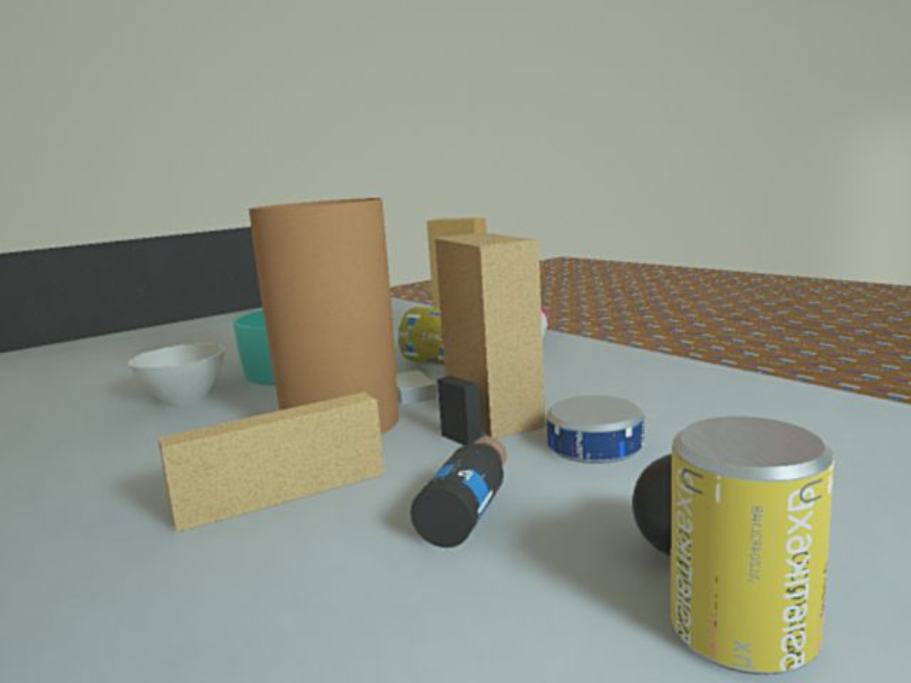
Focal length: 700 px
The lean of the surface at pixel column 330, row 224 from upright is 0 deg.
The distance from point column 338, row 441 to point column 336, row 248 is 18cm.
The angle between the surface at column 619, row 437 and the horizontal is 90 deg.
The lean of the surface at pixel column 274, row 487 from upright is 0 deg.
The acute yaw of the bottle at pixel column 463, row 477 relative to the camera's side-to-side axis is 70 deg.
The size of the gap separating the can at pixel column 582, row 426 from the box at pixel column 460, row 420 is 6cm.
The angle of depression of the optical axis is 14 deg.
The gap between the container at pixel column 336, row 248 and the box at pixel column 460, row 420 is 6cm.
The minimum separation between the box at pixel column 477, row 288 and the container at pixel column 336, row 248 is 5cm.
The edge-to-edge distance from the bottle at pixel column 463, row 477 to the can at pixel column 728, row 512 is 13cm.
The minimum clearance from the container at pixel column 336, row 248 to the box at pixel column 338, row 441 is 6cm.
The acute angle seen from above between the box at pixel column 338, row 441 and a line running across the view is 28 deg.
